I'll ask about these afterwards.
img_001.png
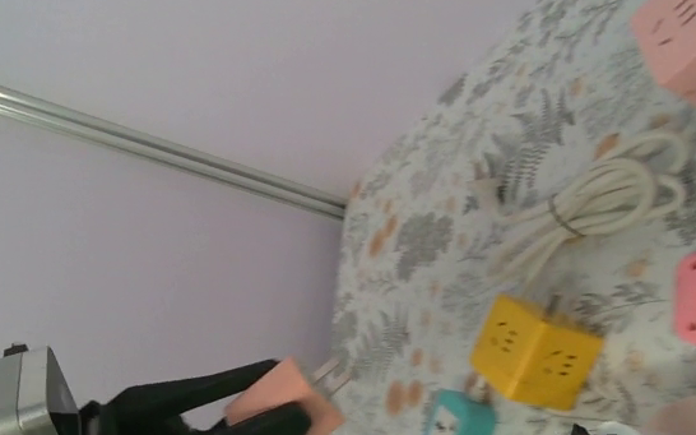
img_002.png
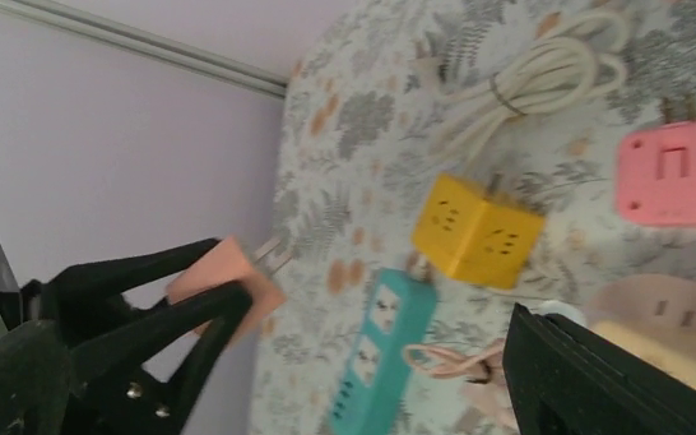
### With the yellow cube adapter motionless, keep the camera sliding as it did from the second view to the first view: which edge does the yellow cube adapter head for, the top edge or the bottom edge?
the bottom edge

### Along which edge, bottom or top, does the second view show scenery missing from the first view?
bottom

